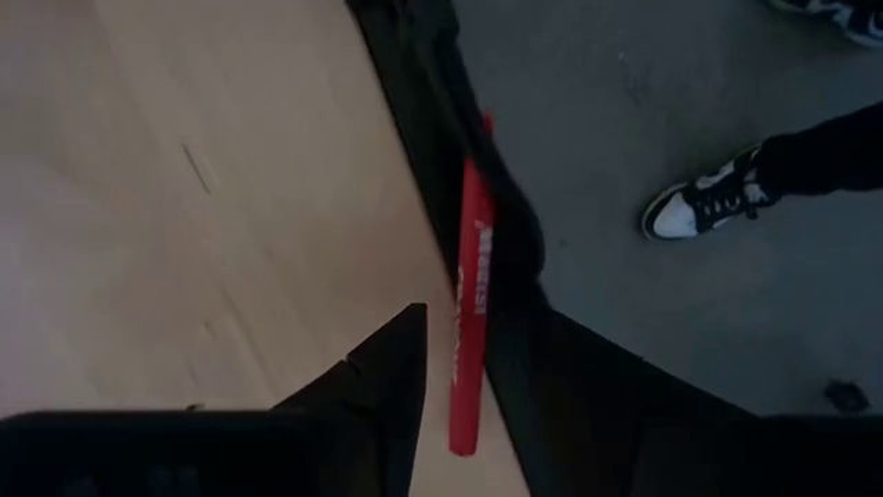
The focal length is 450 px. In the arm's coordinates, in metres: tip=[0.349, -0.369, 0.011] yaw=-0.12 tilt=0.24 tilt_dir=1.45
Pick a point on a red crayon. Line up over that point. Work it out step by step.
Red crayon: pixel (471, 249)
Going straight down, the gripper lands at: (482, 320)
Error right in the picture ≈ -0.003 m
Error up in the picture ≈ 0.019 m
Picture right, in the arm's axes = (cos(yaw), sin(yaw)) = (cos(-0.12), sin(-0.12)) = (0.993, -0.120)
Picture up, in the arm's axes = (-sin(yaw), cos(yaw)) = (0.120, 0.993)
Move = error right * picture right + error up * picture up = -0.003 * (0.993, -0.120) + 0.019 * (0.120, 0.993) = (-0.001, 0.019) m
Target = tip + move = (0.349, -0.369) + (-0.001, 0.019) = (0.348, -0.350) m
Distance to move = sqrt((-0.001)^2 + 0.019^2) = 0.019 m
Lined up to begin with (within 0.02 m)? 0.019 < 0.02, so yes
